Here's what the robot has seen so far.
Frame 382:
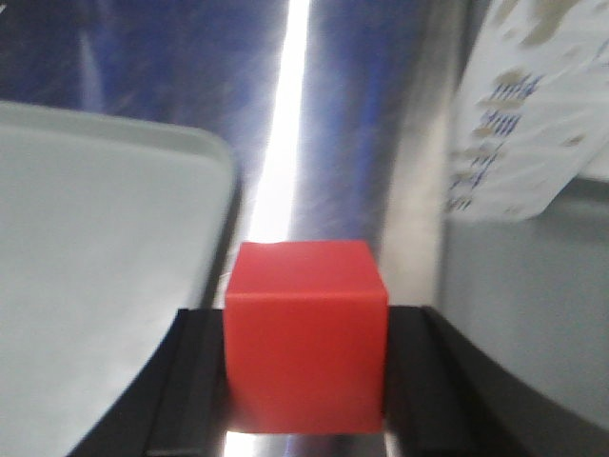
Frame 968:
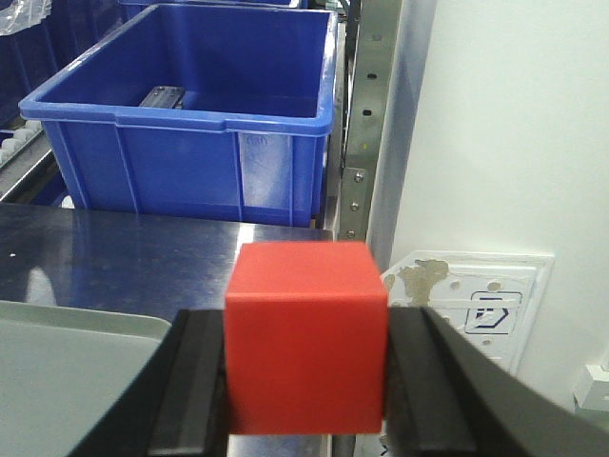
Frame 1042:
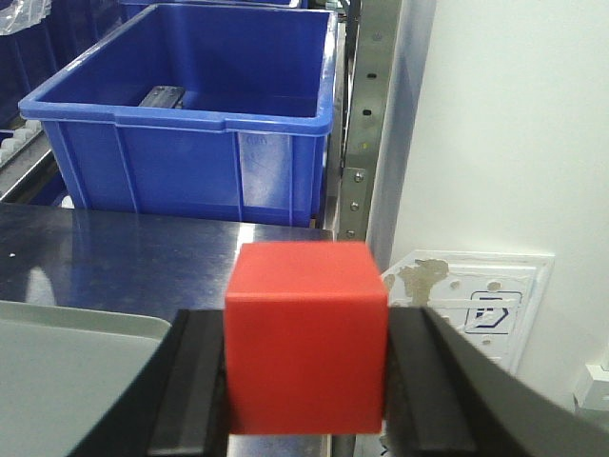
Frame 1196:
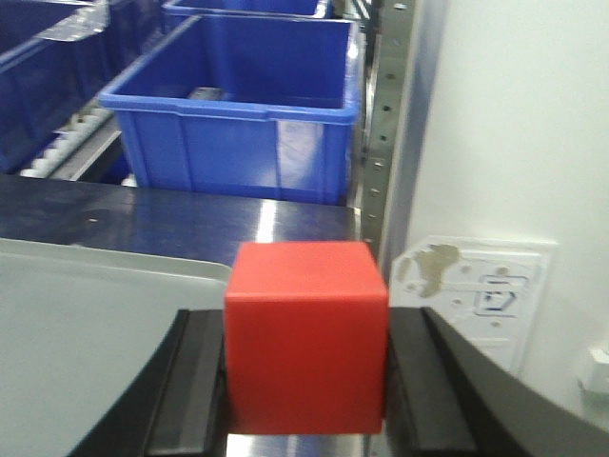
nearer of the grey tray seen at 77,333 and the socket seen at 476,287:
The grey tray.
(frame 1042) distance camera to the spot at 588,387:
930 mm.
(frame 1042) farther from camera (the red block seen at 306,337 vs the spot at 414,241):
The spot at 414,241.
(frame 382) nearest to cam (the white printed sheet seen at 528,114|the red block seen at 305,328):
The red block.
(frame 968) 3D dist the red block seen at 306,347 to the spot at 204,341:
22 mm.
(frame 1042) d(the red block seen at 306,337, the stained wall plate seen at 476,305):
846 mm.
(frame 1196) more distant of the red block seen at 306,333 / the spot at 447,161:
The spot at 447,161.
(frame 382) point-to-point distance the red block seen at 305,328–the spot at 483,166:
880 mm.
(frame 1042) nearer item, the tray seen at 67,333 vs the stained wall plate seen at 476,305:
The tray.
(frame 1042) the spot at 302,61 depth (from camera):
906 mm.
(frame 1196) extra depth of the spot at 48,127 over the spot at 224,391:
772 mm.
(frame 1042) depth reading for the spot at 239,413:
103 mm.
